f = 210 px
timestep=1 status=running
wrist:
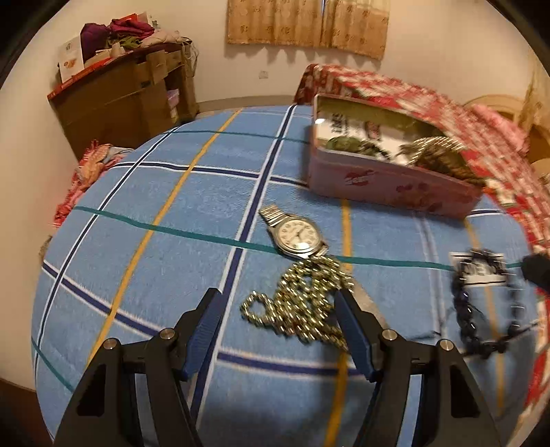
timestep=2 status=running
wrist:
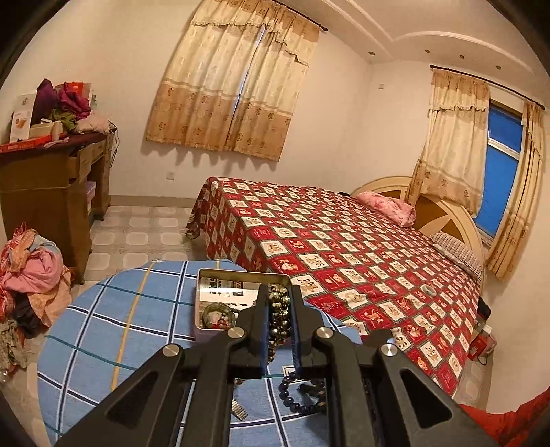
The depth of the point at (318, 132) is 97 inches.
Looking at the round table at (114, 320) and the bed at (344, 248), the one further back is the bed.
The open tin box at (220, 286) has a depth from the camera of 17 inches.
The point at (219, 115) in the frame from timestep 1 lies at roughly 11 inches from the camera.
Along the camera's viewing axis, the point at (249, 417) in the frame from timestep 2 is 8 inches out.
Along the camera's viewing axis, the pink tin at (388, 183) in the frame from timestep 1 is 6 inches out.
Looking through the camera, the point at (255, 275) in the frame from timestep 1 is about 5 inches away.
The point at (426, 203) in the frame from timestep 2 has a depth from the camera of 70 inches.
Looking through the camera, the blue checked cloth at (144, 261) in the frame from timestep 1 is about 5 inches away.
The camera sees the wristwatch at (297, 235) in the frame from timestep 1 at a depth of 6 inches.
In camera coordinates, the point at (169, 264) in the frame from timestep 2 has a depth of 17 inches.
